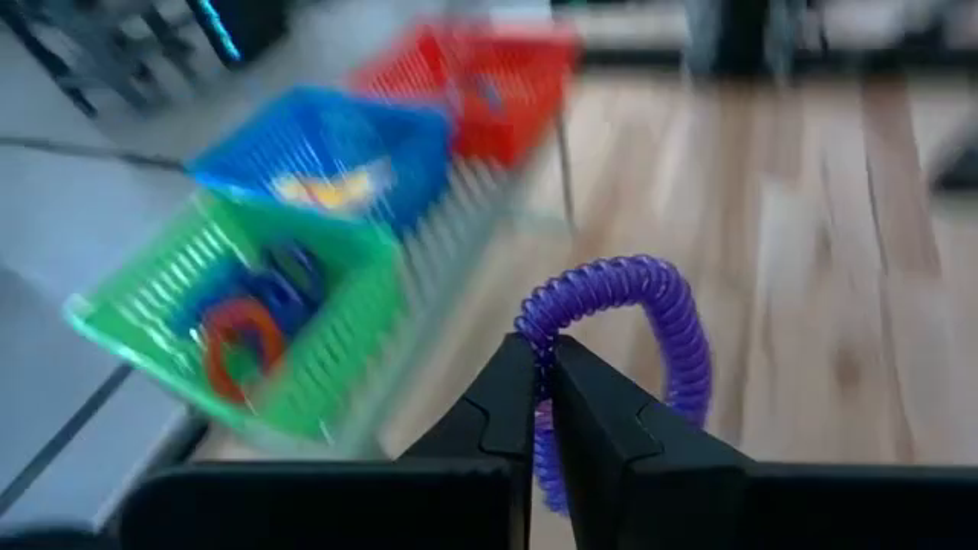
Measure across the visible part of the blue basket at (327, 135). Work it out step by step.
True size ≈ 15.6 cm
Edge pixels: (239, 129), (446, 179)
Size in the image = √((446 - 239)² + (179 - 129)²) = 213 px
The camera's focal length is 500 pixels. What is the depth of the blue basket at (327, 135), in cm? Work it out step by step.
Depth = focal length × true size / size in the image = 500 × 15.6 / 213 = 36.6 cm
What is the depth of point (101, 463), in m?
1.467
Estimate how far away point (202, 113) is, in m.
2.910
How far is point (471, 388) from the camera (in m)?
0.079
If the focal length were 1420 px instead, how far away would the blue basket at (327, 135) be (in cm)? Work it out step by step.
Depth = focal length × true size / size in the image = 1420 × 15.6 / 213 = 104.0 cm
